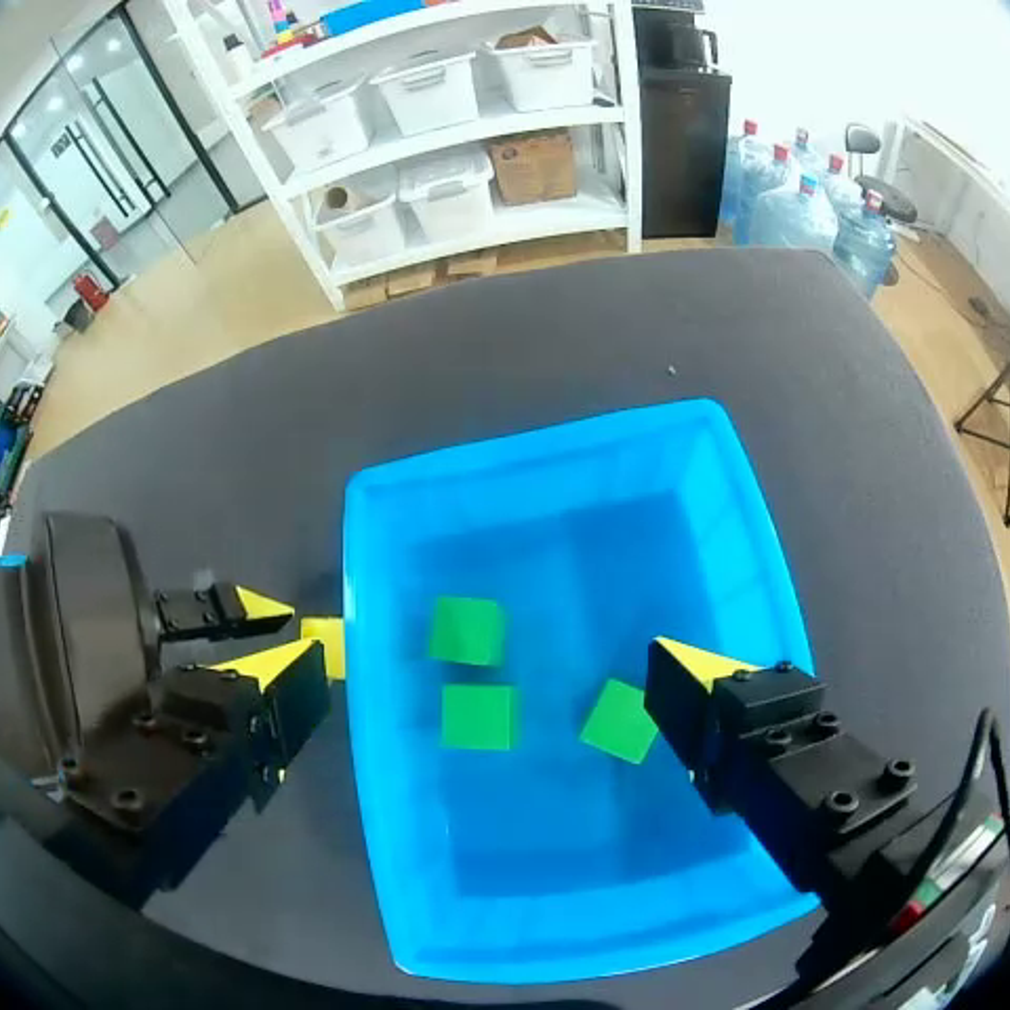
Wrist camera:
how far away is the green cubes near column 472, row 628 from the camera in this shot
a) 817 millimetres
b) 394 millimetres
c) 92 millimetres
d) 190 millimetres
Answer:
d
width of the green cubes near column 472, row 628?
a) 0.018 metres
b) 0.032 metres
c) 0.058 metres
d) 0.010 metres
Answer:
b
